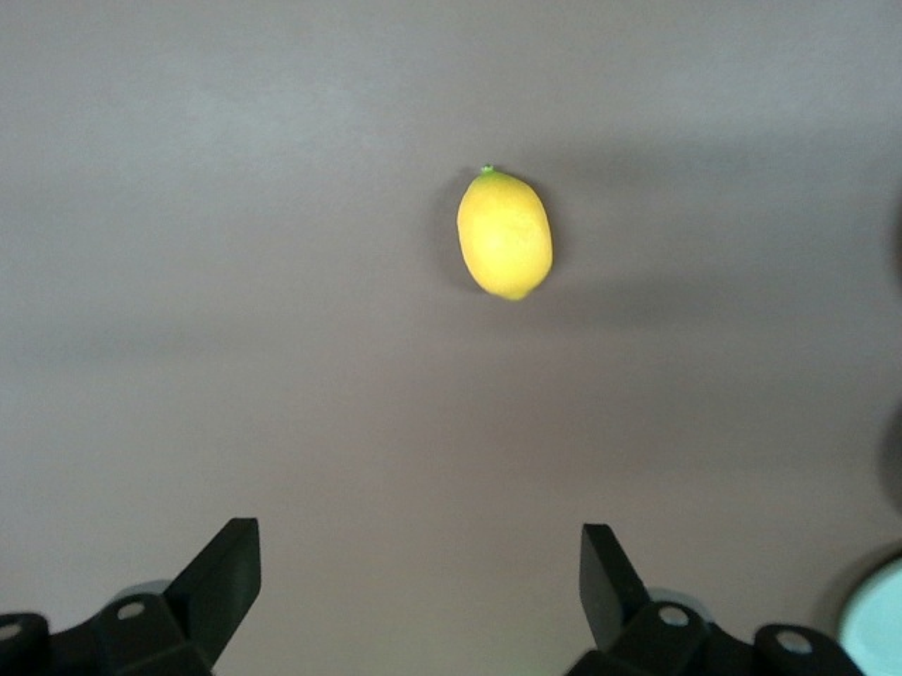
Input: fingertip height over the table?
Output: Roughly 28.6 centimetres
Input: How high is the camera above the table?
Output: Roughly 42.0 centimetres
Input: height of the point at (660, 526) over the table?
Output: Roughly 0.0 centimetres
